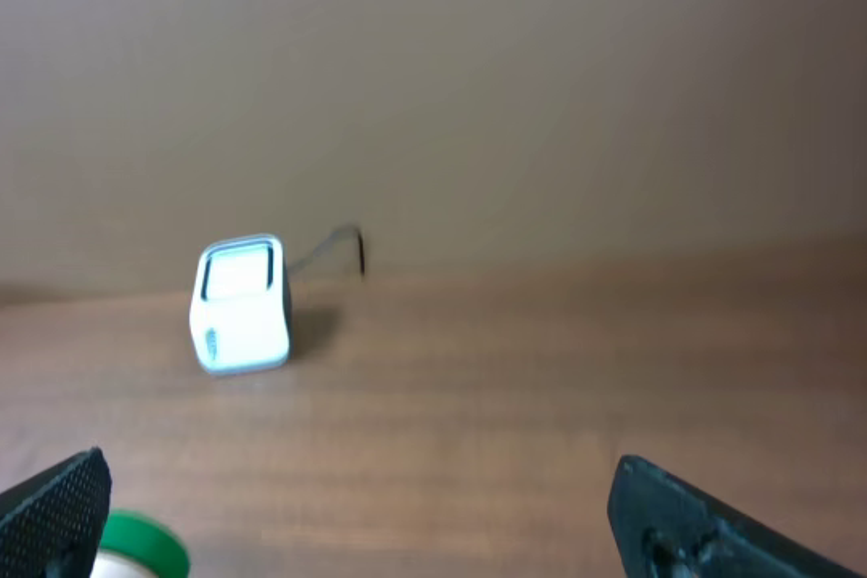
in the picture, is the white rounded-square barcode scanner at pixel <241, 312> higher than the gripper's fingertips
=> yes
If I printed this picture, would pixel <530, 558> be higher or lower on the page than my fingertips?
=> lower
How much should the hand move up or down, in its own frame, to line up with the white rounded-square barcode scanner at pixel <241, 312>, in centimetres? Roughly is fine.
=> down by 15
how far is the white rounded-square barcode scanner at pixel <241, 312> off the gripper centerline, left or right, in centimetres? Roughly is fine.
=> left by 11
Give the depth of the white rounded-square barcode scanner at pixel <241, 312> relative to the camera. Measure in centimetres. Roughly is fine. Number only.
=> 48
